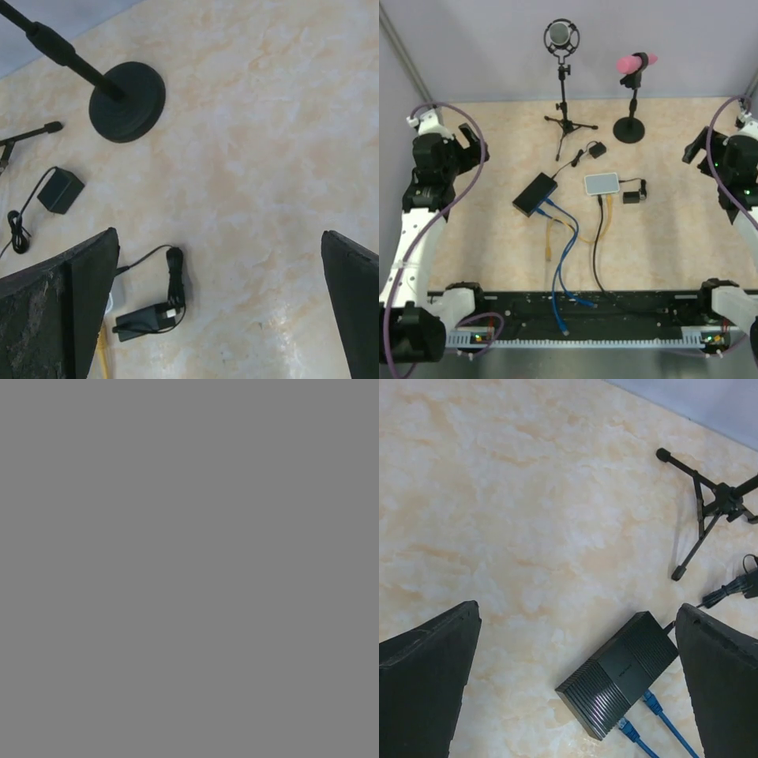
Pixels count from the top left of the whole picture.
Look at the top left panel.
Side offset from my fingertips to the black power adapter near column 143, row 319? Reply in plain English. Roughly 79 millimetres left for the black power adapter near column 143, row 319.
